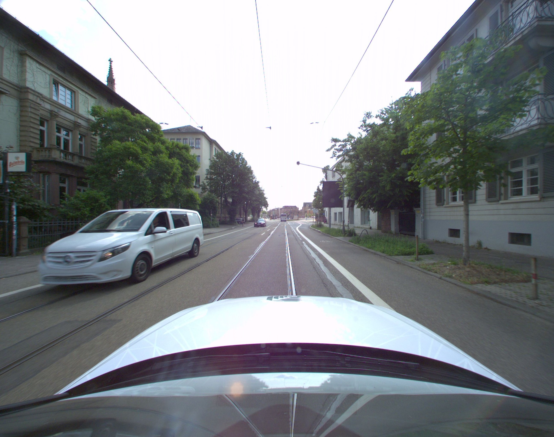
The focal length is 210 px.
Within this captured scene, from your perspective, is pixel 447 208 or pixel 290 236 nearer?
pixel 447 208

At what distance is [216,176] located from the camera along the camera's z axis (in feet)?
138

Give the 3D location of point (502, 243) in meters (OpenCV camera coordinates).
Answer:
(9.26, 1.10, 8.67)

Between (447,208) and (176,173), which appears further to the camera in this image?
(176,173)

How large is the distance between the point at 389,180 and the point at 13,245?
61.7 feet

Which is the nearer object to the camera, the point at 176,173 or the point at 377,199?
the point at 377,199

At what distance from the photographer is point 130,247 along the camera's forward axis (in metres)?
5.14

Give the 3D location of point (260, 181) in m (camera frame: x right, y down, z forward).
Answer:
(-6.08, -10.25, 60.60)

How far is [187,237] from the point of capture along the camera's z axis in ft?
24.2

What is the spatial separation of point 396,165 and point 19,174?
72.6ft

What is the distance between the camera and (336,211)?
4402cm

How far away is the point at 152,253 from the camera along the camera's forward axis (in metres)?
5.39

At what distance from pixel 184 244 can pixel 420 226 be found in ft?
47.5

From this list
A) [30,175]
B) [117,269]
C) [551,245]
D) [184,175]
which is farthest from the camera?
[184,175]

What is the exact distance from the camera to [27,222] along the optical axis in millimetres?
8658

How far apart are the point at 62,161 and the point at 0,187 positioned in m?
6.69

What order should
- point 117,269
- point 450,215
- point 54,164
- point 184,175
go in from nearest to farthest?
point 117,269 → point 450,215 → point 54,164 → point 184,175

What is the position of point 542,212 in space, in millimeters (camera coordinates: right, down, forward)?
(9277, -159, 7355)

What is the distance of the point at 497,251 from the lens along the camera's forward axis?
8578mm

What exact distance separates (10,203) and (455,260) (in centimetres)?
1662

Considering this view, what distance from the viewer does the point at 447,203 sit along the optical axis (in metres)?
11.7

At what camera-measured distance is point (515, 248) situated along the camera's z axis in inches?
321

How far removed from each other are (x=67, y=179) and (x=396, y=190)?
74.5 ft
